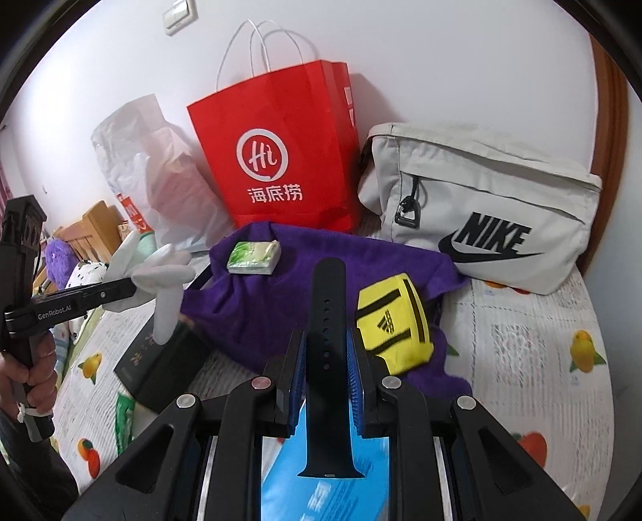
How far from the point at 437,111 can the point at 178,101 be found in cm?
51.8

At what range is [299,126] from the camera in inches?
10.90

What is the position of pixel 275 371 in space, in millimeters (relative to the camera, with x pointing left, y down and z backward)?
(19, 38, -88)

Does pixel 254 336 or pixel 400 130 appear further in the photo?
pixel 254 336

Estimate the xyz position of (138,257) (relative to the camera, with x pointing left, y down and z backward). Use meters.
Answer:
(0.202, -0.016, -0.209)

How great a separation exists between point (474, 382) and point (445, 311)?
96 millimetres

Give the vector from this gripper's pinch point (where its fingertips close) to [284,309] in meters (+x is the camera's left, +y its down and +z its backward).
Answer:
(0.054, 0.011, -0.180)

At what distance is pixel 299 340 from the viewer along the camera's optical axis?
0.353 ft

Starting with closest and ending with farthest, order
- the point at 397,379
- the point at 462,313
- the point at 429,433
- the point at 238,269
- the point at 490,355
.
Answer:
the point at 429,433 < the point at 397,379 < the point at 490,355 < the point at 462,313 < the point at 238,269

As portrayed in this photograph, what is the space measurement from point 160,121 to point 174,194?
0.139 metres

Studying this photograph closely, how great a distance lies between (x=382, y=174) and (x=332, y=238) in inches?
4.56

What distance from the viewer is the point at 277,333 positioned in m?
0.284

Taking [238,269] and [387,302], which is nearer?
[387,302]

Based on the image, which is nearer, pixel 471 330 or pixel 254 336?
pixel 471 330

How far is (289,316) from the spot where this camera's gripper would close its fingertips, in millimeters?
178

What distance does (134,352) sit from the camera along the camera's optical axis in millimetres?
219

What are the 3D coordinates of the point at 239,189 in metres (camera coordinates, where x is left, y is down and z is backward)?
(0.145, -0.139, -0.377)

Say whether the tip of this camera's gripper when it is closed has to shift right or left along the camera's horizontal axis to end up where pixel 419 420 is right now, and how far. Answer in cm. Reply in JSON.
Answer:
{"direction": "right", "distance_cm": 2.6}

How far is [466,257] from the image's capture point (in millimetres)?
270

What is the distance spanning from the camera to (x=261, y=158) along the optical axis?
1.059 ft

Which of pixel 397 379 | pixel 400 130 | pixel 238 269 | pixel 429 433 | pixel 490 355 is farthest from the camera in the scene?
pixel 238 269

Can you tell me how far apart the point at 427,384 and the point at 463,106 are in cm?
39.8

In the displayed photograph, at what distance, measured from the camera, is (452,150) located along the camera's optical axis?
226 mm

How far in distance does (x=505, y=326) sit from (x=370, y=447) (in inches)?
8.53

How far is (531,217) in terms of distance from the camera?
0.209 metres

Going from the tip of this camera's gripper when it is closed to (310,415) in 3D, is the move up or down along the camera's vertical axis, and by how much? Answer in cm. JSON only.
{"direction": "down", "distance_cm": 2.9}

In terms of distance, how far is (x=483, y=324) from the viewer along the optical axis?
0.805 feet
